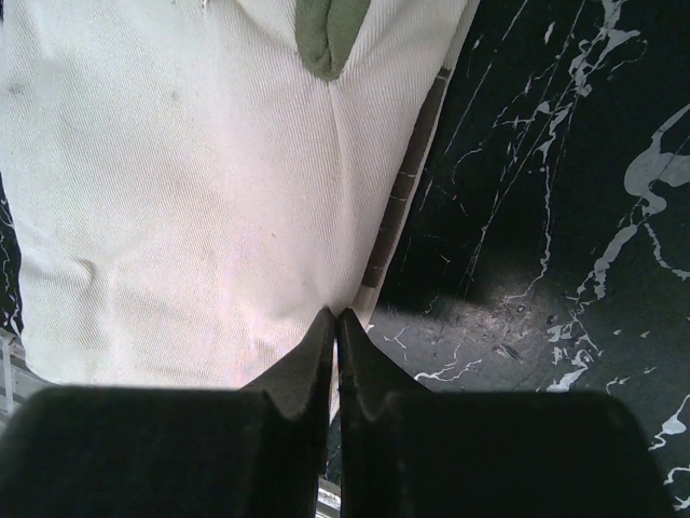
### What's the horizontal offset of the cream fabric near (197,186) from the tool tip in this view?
Left 5.4 centimeters.

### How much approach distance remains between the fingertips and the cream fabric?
4.4 centimeters.

